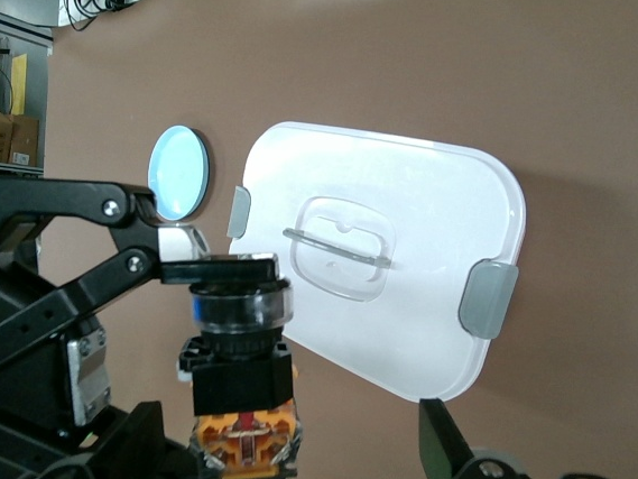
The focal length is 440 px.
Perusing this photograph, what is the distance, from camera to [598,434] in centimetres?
43.6

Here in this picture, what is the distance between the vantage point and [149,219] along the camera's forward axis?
14.5 cm

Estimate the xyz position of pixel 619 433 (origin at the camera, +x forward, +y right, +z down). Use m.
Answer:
(0.424, 0.301, 0.194)

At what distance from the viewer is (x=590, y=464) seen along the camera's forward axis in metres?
0.439

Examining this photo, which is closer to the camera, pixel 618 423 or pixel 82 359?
pixel 82 359

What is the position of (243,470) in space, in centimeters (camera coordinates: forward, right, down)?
(13.9, -2.5, 7.6)

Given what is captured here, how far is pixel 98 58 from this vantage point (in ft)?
3.556

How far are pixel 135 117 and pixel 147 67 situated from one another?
0.110 m

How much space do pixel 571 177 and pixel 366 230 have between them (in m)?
0.228

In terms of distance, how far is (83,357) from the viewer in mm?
144

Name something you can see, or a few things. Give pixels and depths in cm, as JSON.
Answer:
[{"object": "switch", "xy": [240, 355], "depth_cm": 13.8}]

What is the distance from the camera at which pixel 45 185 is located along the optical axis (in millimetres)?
136

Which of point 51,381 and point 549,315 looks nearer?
point 51,381

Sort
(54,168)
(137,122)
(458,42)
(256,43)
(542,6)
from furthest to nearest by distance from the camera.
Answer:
(54,168)
(137,122)
(256,43)
(458,42)
(542,6)

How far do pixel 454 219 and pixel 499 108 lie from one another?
20.5cm

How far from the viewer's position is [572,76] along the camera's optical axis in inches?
18.00

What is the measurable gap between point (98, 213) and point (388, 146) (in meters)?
0.321

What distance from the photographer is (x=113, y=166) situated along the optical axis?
3.377ft
